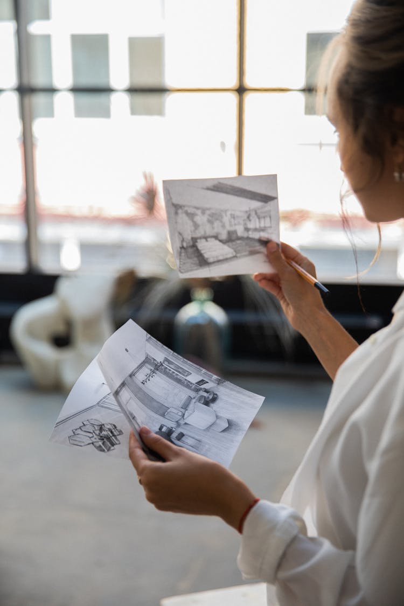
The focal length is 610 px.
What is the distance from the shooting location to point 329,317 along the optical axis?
3.51ft

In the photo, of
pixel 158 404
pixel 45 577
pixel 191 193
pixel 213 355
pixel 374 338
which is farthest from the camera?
pixel 213 355

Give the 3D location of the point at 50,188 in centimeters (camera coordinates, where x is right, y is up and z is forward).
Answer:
(-88, 67, 358)

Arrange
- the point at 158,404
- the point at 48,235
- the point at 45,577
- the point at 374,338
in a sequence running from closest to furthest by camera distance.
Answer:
the point at 374,338 < the point at 158,404 < the point at 45,577 < the point at 48,235

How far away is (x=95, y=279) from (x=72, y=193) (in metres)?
0.62

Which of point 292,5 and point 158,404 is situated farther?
point 292,5

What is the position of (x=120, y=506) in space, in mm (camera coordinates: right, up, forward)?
(-290, -721, 2178)

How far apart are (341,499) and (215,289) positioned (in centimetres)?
281

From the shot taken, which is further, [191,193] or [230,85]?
[230,85]

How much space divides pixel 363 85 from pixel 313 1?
9.18ft

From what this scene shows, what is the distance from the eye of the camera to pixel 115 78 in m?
3.41

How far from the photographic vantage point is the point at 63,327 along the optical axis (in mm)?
3326

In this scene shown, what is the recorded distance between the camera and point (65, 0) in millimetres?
3359

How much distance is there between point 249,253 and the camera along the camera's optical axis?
116cm

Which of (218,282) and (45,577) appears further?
(218,282)

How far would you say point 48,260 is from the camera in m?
3.73

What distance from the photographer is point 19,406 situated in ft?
9.79

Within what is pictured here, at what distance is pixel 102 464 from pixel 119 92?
2043 millimetres

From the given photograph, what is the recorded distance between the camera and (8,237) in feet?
12.2

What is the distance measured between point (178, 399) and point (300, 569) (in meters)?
0.30

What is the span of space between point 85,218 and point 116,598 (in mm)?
2351

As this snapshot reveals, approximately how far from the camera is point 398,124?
69 centimetres

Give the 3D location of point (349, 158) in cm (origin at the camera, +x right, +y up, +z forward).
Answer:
(18, 17, 74)
